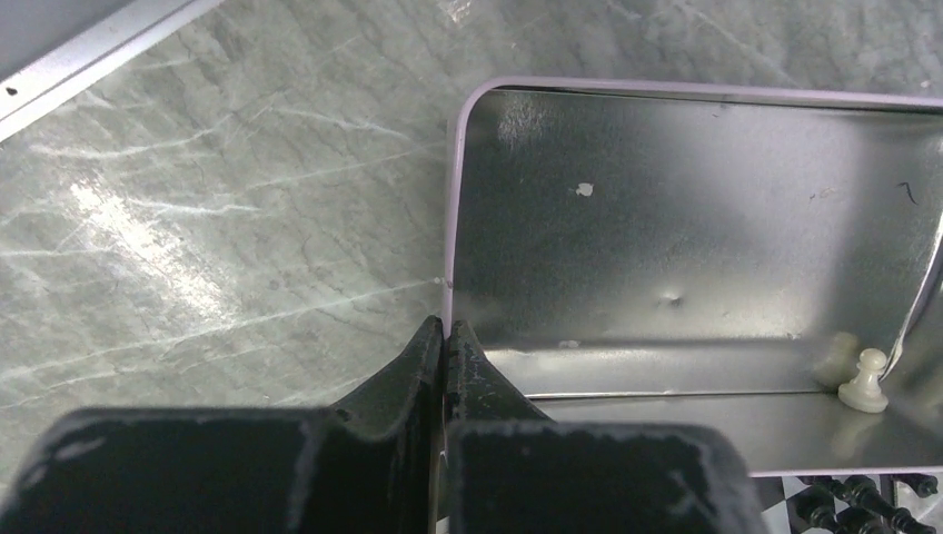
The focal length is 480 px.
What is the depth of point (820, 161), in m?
0.17
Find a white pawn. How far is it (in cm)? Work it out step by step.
Position in the image: (859, 394)
Edges: (863, 350), (863, 411)
Size in pixels = 411 − 350 = 61 px
True size ≈ 2.3 cm
Depth = focal length × true size / size in pixels = 480 × 2.3 / 61 = 18.1 cm
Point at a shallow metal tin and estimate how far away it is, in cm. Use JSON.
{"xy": [695, 225], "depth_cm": 17.1}
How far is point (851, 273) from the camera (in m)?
0.18
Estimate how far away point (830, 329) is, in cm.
18.4
